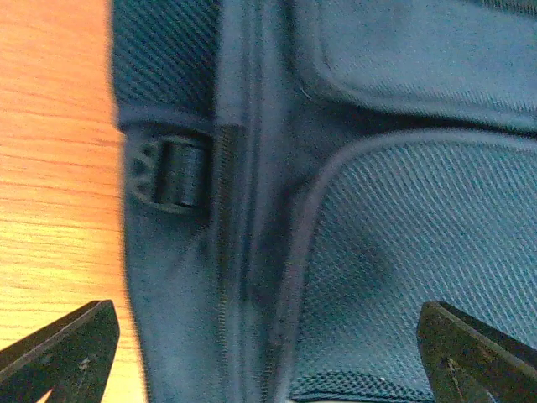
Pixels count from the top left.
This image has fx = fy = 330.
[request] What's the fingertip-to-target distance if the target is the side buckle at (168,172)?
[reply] 0.079 meters
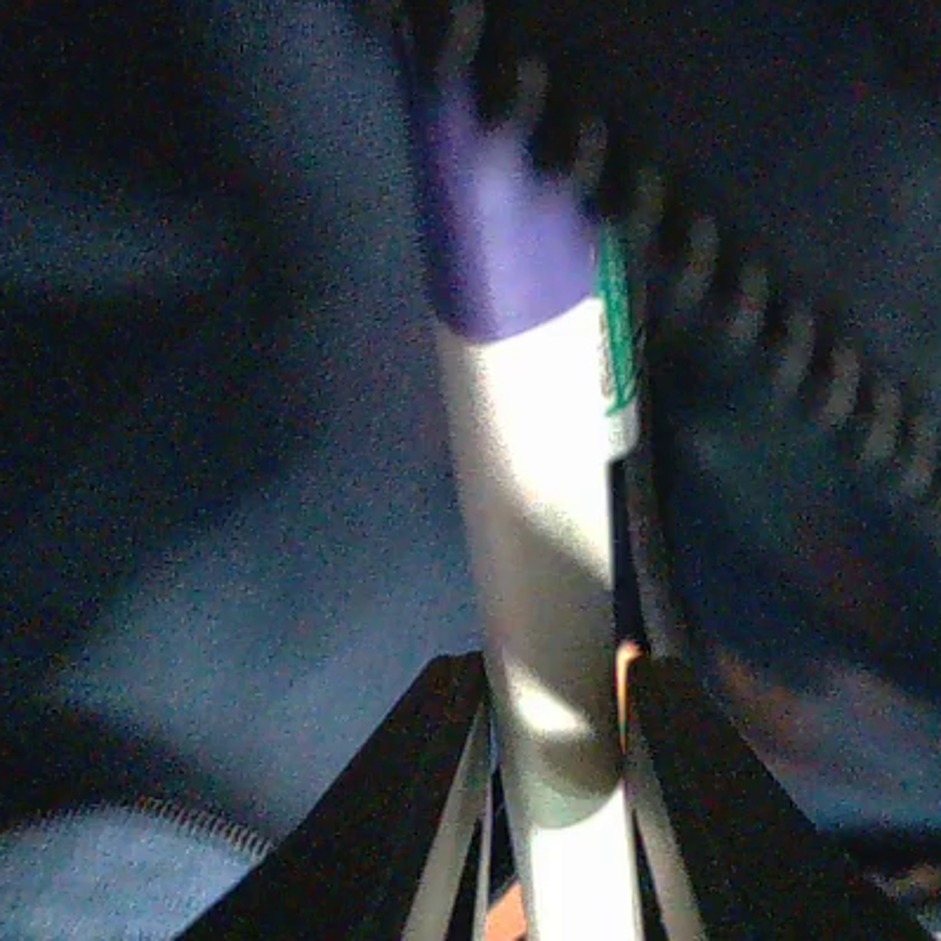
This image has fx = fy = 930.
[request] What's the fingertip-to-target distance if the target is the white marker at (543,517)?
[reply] 0.029 meters
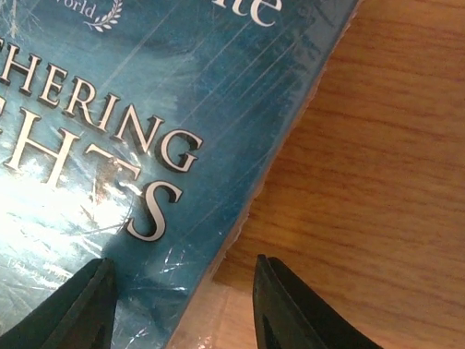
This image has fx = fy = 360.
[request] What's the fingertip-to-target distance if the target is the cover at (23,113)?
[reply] 0.060 meters
